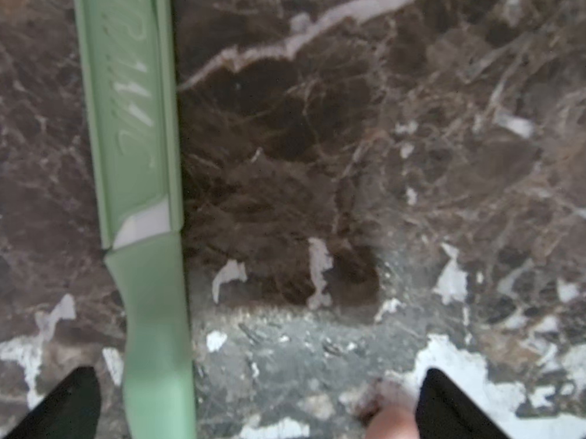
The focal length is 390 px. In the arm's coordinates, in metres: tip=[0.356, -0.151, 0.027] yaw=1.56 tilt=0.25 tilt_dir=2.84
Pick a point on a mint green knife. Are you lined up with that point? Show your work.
Mint green knife: at (132, 92)
Where the gripper would land: (250, 347)
Error right in the image ≈ -0.026 m
Error up in the image ≈ 0.067 m
Image right, in the arm's axes = (cos(yaw), sin(yaw)) = (cos(1.56), sin(1.56)) = (0.011, 1.000)
Image up, in the arm's axes = (-sin(yaw), cos(yaw)) = (-1.000, 0.011)
Move = error right * image right + error up * image up = -0.026 * (0.011, 1.000) + 0.067 * (-1.000, 0.011) = (-0.067, -0.025) m
Goal = tip + move = (0.356, -0.151) + (-0.067, -0.025) = (0.289, -0.176) m
Length of the move = sqrt((-0.067)^2 + (-0.025)^2) = 0.072 m
Lined up (within 0.02 m)? 0.072 >= 0.02, so no
